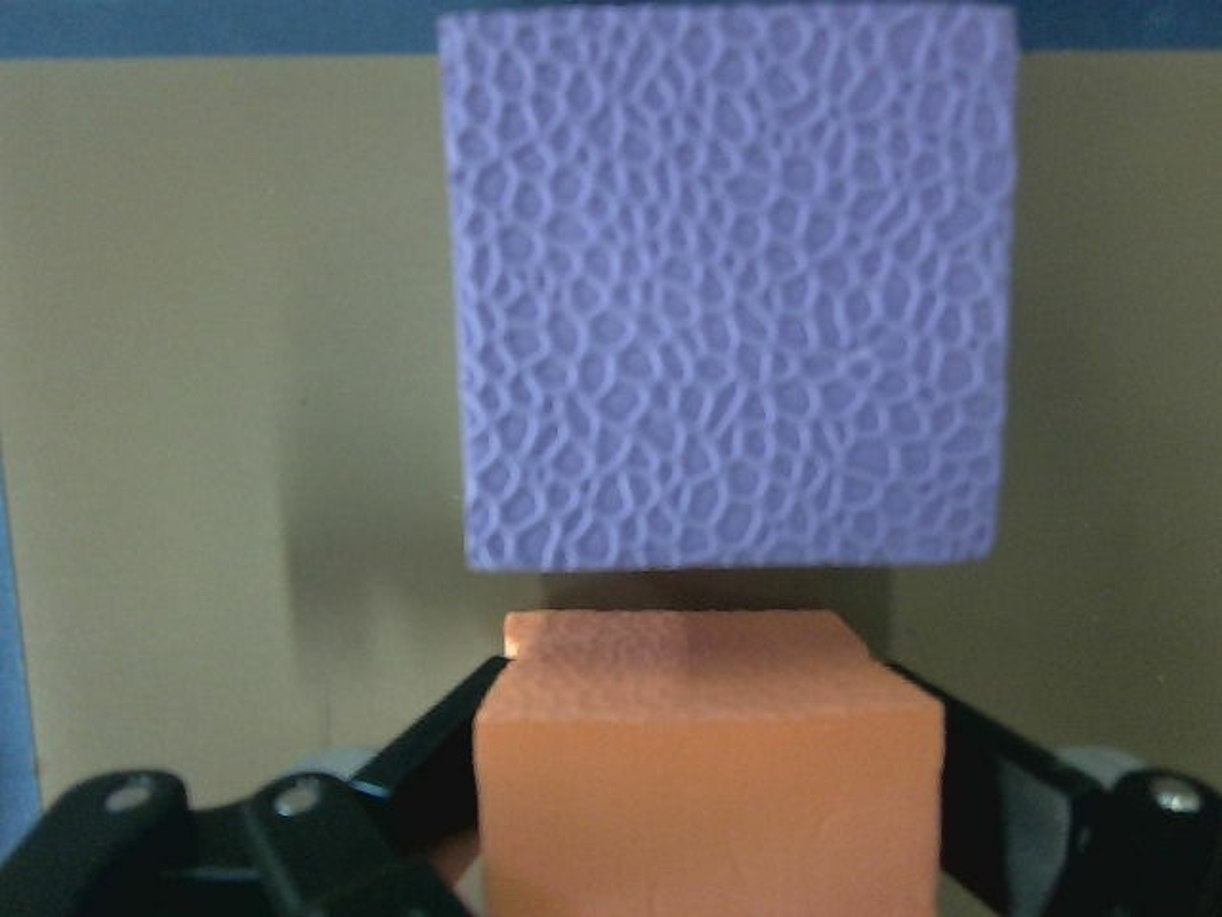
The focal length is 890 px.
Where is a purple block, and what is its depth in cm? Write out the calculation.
Location: (732, 214)
Opposite edges: (459, 290), (1007, 280)
Size in the image = sqrt((1007 - 459)**2 + (290 - 280)**2) = 548 px
Actual size ~ 5.8 cm
Distance from the camera = focal length * actual size / size in the image = 890 * 5.8 / 548 = 9.4 cm
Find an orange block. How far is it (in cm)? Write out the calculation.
Location: (680, 763)
Opposite edges: (476, 764), (940, 764)
Size in the image = 940 - 476 = 464 px
Actual size ~ 5.8 cm
Distance from the camera = focal length * actual size / size in the image = 890 * 5.8 / 464 = 11.1 cm
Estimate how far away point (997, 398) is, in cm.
9.7
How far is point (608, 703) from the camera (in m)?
0.116
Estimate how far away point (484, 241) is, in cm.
9.3
